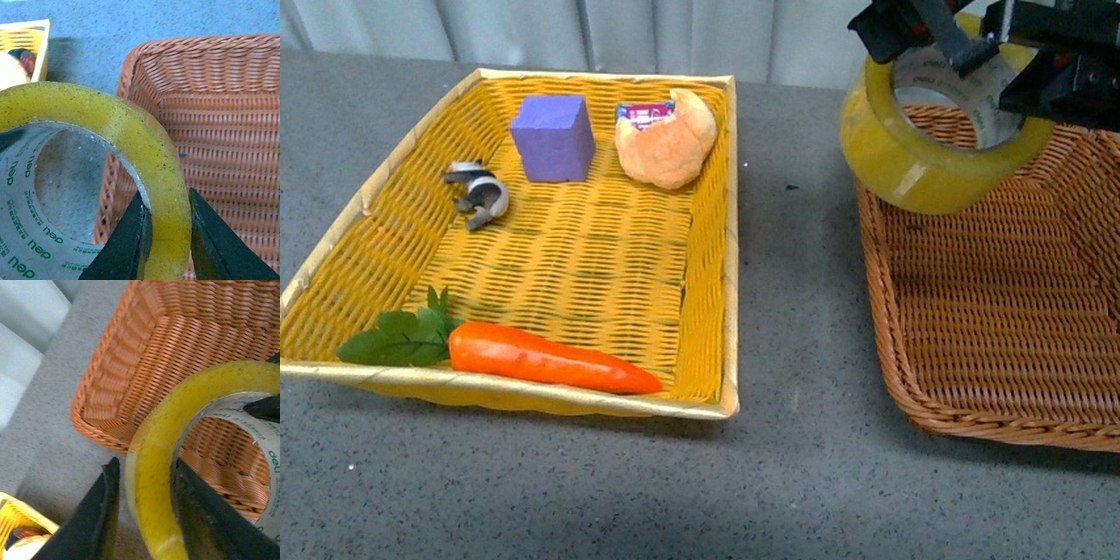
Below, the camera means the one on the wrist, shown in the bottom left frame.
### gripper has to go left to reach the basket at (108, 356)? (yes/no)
yes

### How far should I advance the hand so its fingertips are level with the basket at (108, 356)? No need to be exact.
about 22 centimeters

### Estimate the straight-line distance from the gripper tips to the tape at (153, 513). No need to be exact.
about 2 centimeters

